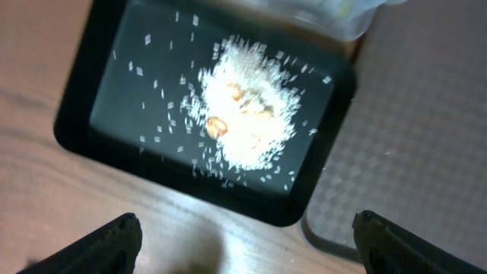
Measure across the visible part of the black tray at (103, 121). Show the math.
Physical span ≈ 27.1 cm
Edge pixels: (77, 54), (330, 145)
Span in pixels = √((330 - 77)² + (145 - 54)²) = 269 px
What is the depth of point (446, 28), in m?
0.281
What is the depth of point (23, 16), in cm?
27.1
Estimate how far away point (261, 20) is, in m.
0.275
